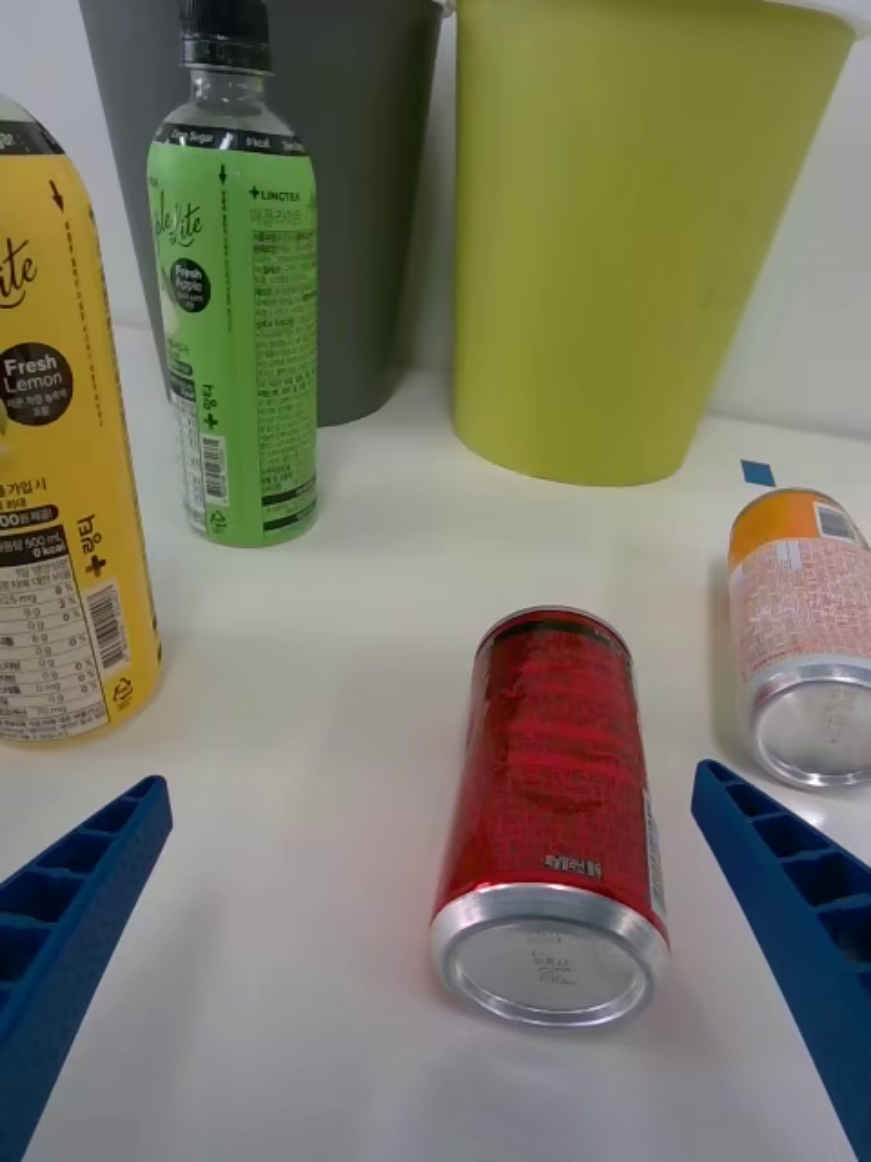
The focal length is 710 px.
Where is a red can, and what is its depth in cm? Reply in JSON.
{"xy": [550, 817], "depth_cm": 15.6}
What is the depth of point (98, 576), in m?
0.201
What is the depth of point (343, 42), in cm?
33.7
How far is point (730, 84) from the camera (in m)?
0.302
